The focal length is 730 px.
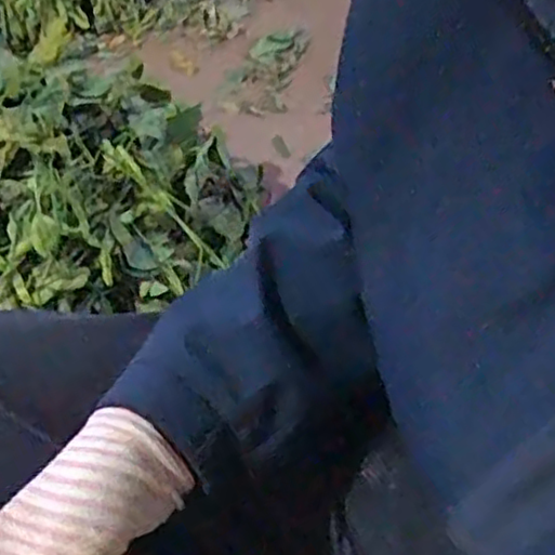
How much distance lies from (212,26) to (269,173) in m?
0.49

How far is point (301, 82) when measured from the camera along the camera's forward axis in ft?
4.44

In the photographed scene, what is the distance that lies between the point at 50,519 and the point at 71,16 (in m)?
1.32

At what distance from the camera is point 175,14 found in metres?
1.51

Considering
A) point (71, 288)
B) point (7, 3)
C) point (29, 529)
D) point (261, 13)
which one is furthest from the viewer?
point (261, 13)

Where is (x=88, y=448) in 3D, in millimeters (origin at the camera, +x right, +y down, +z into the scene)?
(-90, 81, 345)

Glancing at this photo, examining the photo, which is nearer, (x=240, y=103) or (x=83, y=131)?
(x=83, y=131)

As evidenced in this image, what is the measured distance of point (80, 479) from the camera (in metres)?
0.33

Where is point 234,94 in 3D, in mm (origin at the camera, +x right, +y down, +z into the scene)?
(-79, -332, 1323)

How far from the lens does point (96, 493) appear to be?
327 mm

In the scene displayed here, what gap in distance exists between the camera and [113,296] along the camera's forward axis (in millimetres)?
867

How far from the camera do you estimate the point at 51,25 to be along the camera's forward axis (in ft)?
4.63

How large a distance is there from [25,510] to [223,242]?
0.69m

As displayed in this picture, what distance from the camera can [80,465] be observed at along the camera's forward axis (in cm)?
33.9

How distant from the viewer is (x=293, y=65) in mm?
1387

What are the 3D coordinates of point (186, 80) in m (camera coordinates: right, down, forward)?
(-0.171, -0.369, 1.357)

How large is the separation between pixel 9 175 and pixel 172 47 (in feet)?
2.42

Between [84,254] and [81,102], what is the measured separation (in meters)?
0.19

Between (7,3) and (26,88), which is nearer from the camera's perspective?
(26,88)

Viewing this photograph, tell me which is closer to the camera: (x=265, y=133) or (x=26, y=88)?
(x=26, y=88)

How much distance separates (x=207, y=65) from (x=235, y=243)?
1.723 ft

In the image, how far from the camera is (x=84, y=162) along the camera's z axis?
0.85m

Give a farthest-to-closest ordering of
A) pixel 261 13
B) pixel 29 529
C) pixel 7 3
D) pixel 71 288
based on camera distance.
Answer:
pixel 261 13, pixel 7 3, pixel 71 288, pixel 29 529
